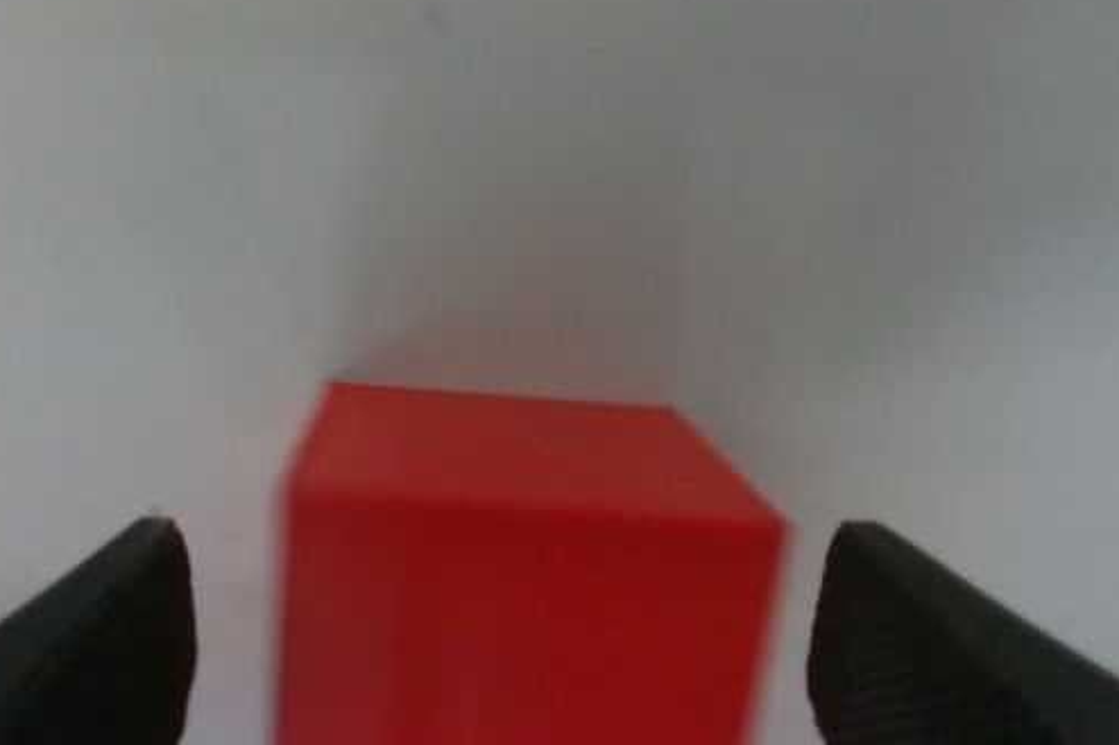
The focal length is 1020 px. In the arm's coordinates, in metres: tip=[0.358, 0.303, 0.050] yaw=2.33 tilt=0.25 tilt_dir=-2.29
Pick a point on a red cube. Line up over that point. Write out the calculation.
Red cube: pixel (526, 564)
Spot straight below the gripper: (499, 608)
Gap right in the picture ≈ 0.003 m
Gap up in the picture ≈ 0.006 m
Picture right, in the arm's axes = (cos(yaw), sin(yaw)) = (cos(2.33), sin(2.33)) = (-0.688, 0.725)
Picture up, in the arm's axes = (-sin(yaw), cos(yaw)) = (-0.725, -0.688)
Move = gap right * picture right + gap up * picture up = 0.003 * (-0.688, 0.725) + 0.006 * (-0.725, -0.688) = (-0.006, -0.002) m
New position = tip + move = (0.358, 0.303) + (-0.006, -0.002) = (0.352, 0.301) m
Distance to move = sqrt((-0.006)^2 + (-0.002)^2) = 0.006 m
Already lined up (within 0.02 m)? 0.006 < 0.02, so yes
